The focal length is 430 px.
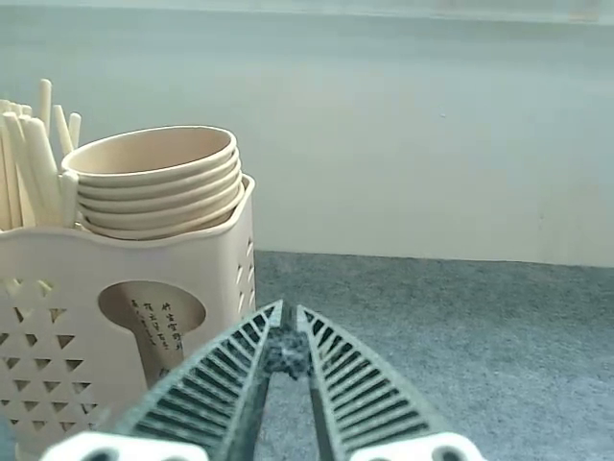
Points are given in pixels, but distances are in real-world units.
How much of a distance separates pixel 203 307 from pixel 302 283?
237mm

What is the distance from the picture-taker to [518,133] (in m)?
0.416

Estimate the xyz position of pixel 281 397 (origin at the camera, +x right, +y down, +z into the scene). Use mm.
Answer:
(-25, 115, 300)

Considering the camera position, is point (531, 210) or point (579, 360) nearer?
point (579, 360)

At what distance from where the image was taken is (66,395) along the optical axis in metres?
0.225

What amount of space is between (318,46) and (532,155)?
232mm

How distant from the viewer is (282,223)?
47.6 cm

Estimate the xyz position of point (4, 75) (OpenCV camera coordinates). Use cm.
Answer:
(-31.1, -15.5, 42.7)

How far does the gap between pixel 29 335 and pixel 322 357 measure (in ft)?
0.578

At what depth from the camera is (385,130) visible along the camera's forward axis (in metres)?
0.424

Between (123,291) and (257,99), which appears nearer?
(123,291)

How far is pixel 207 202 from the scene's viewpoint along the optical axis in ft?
0.597

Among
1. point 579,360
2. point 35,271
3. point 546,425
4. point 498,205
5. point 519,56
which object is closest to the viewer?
point 35,271

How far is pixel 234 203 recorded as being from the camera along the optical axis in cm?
19.4

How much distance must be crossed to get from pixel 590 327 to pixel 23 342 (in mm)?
417

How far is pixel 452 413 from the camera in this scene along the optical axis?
11.48 inches

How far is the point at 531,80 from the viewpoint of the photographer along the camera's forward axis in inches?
15.49

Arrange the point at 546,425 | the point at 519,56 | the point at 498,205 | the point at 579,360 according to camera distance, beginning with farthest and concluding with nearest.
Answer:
the point at 498,205, the point at 519,56, the point at 579,360, the point at 546,425

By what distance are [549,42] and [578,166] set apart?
0.410ft

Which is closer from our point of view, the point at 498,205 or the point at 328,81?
the point at 328,81

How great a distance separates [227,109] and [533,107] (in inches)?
11.43

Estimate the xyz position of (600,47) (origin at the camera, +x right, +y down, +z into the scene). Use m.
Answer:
(0.246, -0.160, 0.376)

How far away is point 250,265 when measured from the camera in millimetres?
232
